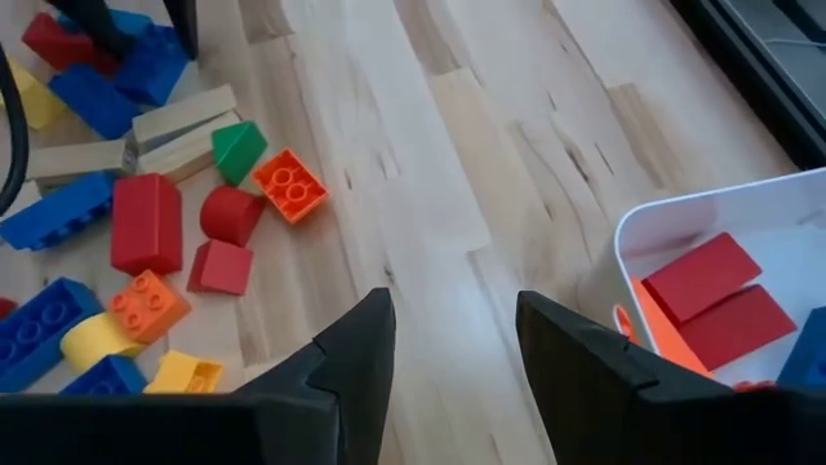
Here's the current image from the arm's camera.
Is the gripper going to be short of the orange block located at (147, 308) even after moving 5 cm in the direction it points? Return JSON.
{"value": true}
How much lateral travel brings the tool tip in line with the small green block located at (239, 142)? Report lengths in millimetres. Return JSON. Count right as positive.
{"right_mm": -135}
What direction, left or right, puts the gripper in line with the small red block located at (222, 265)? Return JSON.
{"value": "left"}
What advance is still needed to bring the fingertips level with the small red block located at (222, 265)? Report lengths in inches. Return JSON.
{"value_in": 5.8}
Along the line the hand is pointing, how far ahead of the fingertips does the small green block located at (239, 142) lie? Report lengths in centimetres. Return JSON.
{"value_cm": 19.6}
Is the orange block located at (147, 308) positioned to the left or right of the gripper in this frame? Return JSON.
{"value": "left"}
